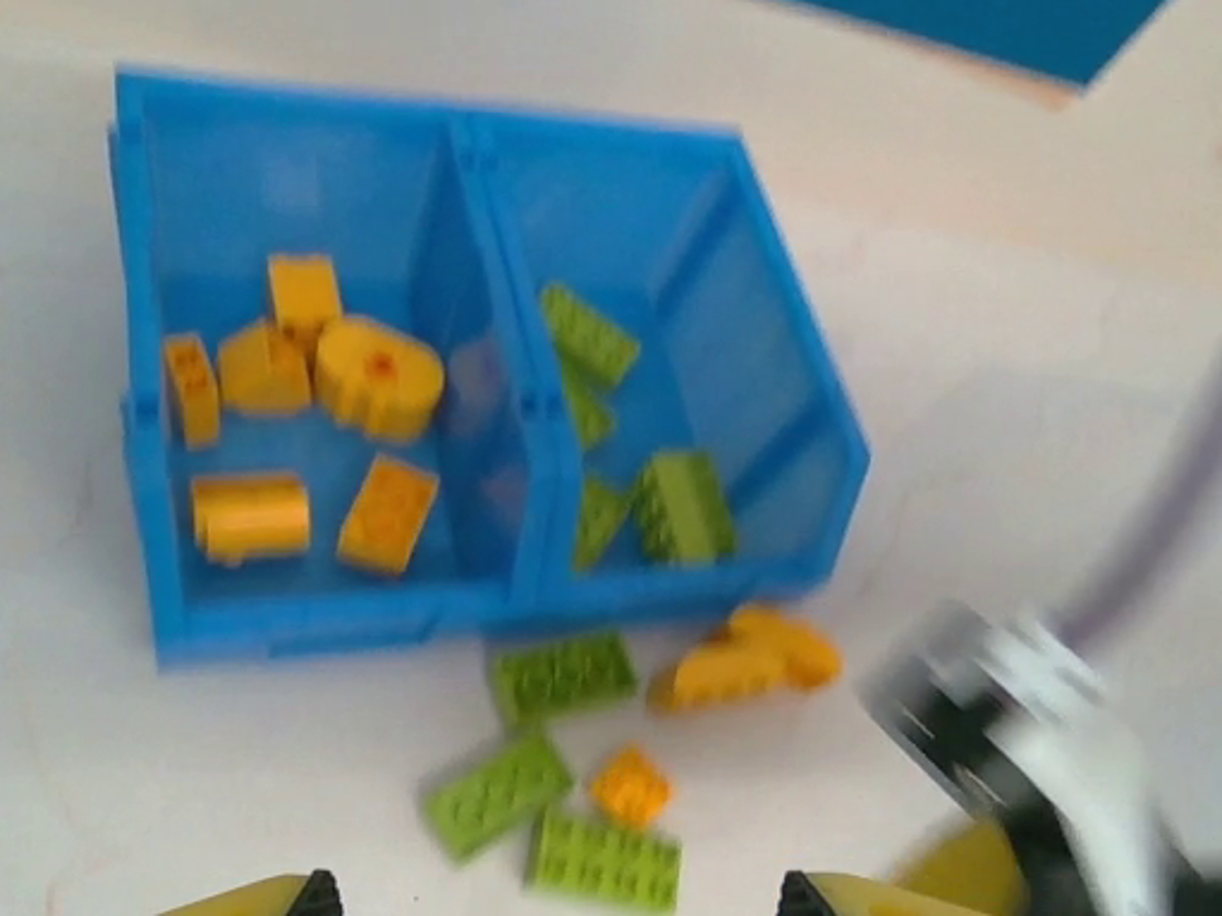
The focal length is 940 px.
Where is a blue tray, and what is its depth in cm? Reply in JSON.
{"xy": [450, 211], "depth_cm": 43.9}
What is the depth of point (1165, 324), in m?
0.75
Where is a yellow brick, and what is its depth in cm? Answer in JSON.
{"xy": [395, 498], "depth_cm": 44.2}
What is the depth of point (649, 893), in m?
0.40
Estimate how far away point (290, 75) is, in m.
0.56
